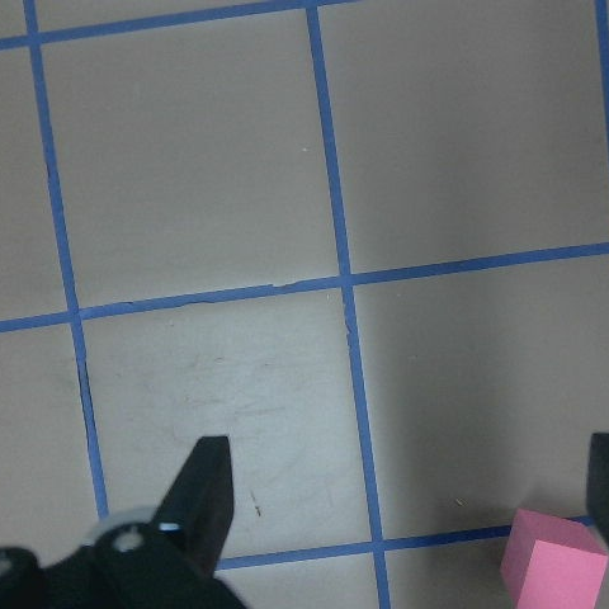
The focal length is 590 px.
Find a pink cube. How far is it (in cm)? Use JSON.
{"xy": [555, 563], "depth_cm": 46.3}
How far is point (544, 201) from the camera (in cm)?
50.4
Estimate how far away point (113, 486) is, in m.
0.523
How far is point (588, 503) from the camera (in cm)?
14.5
